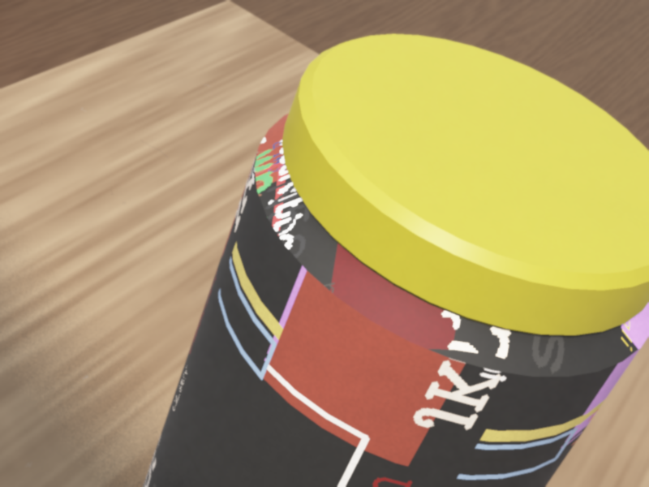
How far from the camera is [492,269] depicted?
0.597ft

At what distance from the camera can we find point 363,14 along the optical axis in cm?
228.8

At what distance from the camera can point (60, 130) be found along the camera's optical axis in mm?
432

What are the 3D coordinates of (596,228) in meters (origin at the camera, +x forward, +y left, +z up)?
(0.199, -0.050, 0.003)

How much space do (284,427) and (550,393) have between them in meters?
0.052

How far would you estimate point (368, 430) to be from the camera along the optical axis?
0.203 meters

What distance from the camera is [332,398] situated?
0.665 ft

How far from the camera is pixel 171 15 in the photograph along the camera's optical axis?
6.618ft

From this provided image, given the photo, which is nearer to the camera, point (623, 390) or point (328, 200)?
point (328, 200)

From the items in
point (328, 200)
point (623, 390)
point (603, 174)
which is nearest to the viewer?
point (328, 200)

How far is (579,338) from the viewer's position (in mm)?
198

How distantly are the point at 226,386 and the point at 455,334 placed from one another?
5.6cm

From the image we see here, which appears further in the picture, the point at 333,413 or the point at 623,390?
the point at 623,390

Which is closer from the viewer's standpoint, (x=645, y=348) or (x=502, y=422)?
(x=502, y=422)

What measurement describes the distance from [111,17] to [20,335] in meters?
1.682

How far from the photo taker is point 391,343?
191mm

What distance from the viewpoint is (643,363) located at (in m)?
0.435

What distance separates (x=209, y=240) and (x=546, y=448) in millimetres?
217

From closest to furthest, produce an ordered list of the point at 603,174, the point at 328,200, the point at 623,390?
1. the point at 328,200
2. the point at 603,174
3. the point at 623,390

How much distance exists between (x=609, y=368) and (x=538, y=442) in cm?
2.0

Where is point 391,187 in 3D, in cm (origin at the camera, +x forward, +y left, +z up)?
(18.8, -1.2, 1.0)

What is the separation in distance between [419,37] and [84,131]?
9.05 inches

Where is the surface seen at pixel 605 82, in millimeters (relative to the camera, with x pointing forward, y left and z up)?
(2413, -621, 356)
